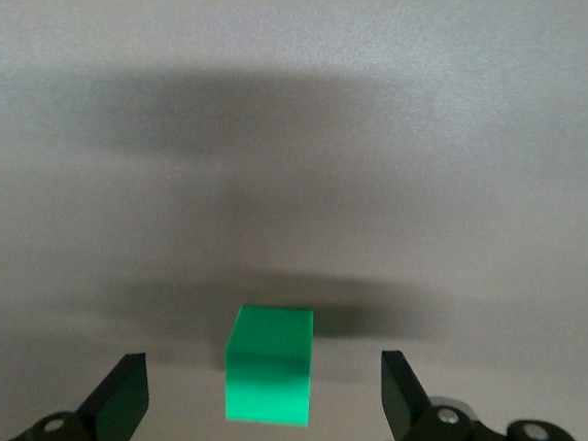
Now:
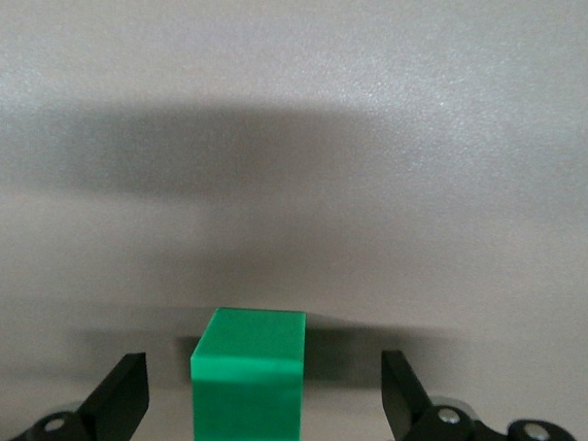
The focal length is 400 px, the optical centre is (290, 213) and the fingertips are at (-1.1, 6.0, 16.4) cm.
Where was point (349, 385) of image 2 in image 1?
[351, 338]
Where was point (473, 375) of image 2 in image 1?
[468, 335]
